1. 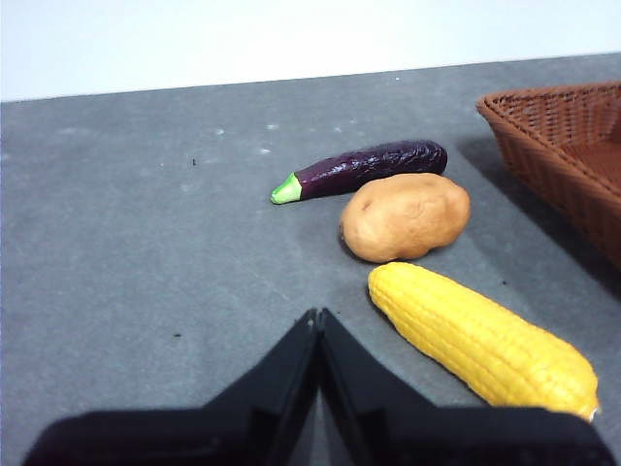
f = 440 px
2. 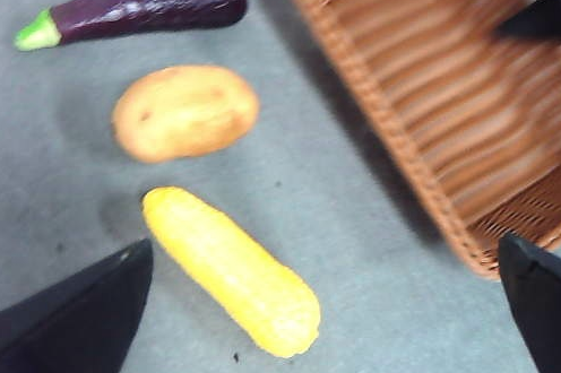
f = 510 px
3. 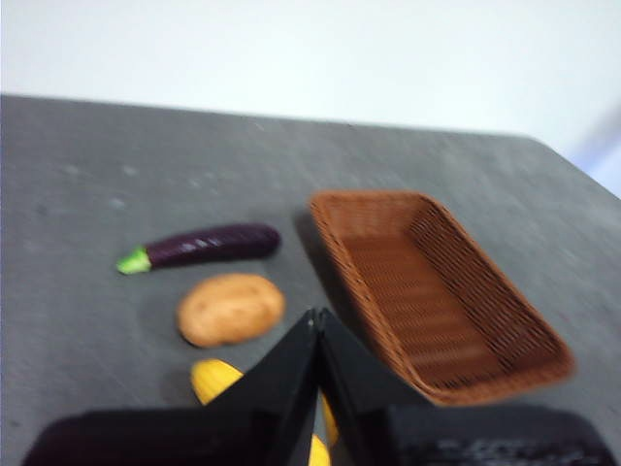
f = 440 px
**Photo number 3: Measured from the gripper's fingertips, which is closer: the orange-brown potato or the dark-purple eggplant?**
the orange-brown potato

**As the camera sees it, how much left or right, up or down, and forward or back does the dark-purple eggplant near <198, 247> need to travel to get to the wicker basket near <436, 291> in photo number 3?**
right: 0.268 m, down: 0.057 m and forward: 0.081 m

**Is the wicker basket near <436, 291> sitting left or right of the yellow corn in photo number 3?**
right

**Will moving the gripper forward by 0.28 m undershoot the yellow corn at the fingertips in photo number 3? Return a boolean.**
false

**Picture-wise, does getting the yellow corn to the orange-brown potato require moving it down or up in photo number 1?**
up

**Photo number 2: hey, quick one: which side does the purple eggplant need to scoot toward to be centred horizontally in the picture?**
right

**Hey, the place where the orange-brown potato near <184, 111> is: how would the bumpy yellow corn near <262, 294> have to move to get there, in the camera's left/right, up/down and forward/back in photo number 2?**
left: 0.052 m, up: 0.108 m and forward: 0.024 m

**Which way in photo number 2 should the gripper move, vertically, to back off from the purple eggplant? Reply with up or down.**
down

